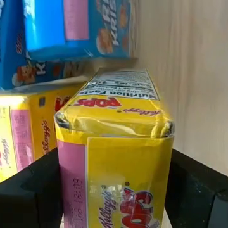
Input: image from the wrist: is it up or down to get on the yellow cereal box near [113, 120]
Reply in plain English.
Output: Go up.
